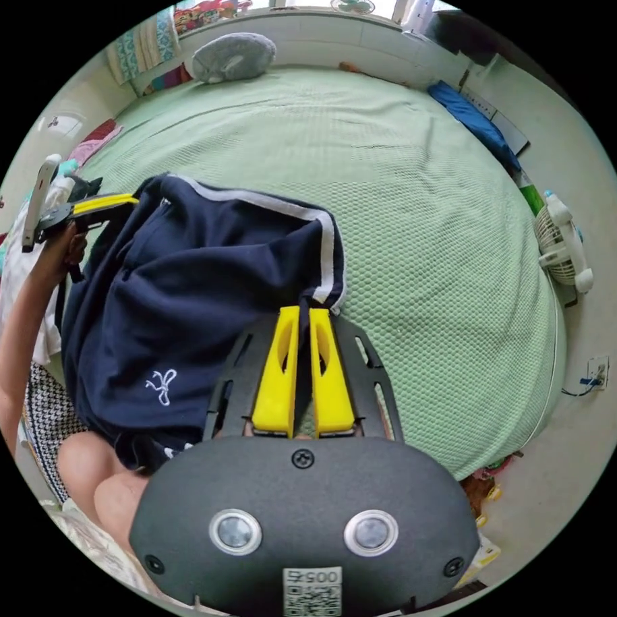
Operator: Looking at this photo, what's the depth of the spot at (467, 288) in mm?
Robot: In camera coordinates, the spot at (467, 288) has a depth of 196 mm.
Operator: Could you estimate how far the spot at (430, 353) is from the camera in mm?
Robot: The camera's distance to the spot at (430, 353) comes out to 181 mm.
Operator: Distance of the spot at (269, 454) from the lens in mm?
Robot: Seen from the camera, the spot at (269, 454) lies at a depth of 44 mm.
